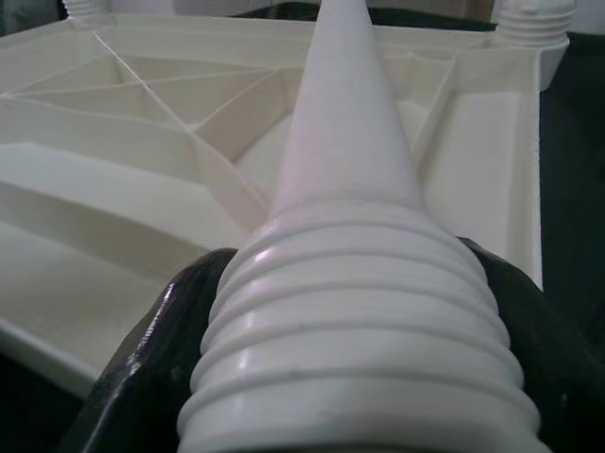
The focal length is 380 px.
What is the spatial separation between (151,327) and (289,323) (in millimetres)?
25

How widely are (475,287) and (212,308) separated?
4.4 centimetres

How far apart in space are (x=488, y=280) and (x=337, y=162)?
3.7cm

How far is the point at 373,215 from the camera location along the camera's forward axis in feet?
0.207

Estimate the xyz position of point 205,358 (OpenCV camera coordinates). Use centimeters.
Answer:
(-1.5, 2.0, 5.7)

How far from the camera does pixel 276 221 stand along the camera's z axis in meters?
0.065

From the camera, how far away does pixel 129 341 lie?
6.2 centimetres

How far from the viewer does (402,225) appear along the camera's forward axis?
2.45 inches

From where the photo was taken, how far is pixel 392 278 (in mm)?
56

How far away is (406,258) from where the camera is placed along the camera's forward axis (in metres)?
0.058

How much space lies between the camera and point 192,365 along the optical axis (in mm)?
61

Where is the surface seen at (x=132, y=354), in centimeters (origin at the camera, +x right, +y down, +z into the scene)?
(-2.7, 2.1, 6.0)

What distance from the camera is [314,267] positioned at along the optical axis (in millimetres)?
57

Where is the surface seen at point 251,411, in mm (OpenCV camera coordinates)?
(-7, 26, 53)

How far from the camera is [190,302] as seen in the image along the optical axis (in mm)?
68

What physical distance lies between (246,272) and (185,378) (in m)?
0.019

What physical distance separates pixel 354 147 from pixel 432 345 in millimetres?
45
